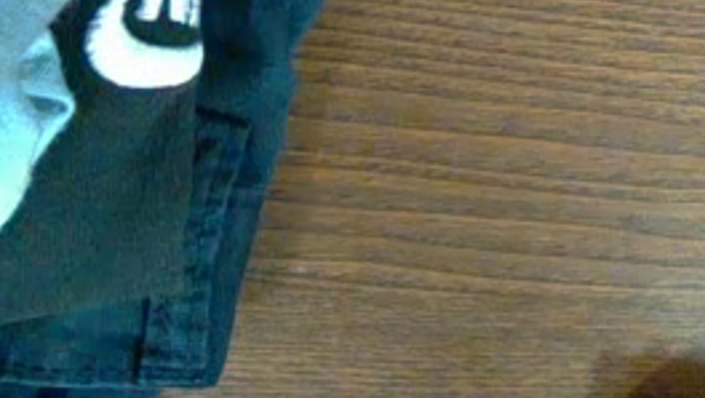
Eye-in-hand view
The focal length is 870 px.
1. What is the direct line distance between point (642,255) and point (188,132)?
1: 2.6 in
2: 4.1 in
2
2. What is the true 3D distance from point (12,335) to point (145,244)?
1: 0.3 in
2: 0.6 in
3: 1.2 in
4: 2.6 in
3
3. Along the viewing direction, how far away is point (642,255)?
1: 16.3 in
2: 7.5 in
2
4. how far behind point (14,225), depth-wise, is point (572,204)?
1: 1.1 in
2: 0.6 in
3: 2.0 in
3
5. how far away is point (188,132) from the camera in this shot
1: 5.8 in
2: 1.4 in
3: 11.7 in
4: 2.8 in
1
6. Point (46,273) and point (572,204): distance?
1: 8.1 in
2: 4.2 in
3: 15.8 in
2
